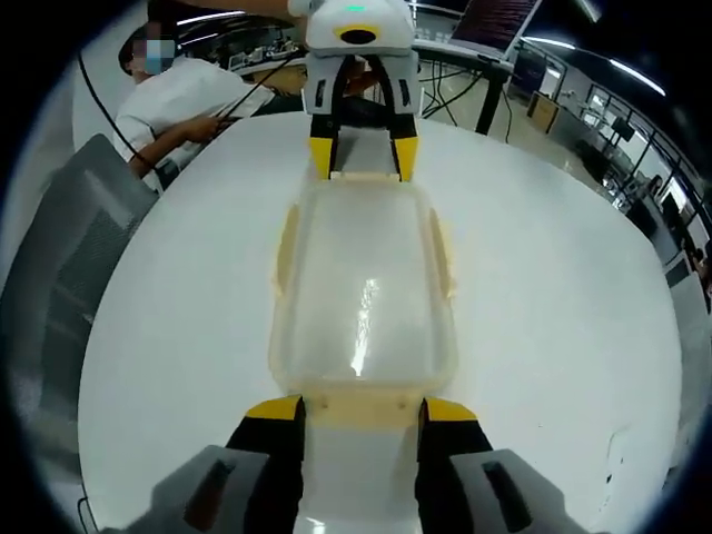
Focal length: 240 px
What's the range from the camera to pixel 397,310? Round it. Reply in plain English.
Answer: 14 cm or so.
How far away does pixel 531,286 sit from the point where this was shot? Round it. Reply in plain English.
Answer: Looks like 16 cm.
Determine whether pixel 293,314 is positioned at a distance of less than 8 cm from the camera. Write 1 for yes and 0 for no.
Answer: 0
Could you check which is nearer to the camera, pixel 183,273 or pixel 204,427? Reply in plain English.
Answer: pixel 204,427
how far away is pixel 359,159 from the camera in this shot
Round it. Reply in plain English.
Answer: It's about 23 cm away.
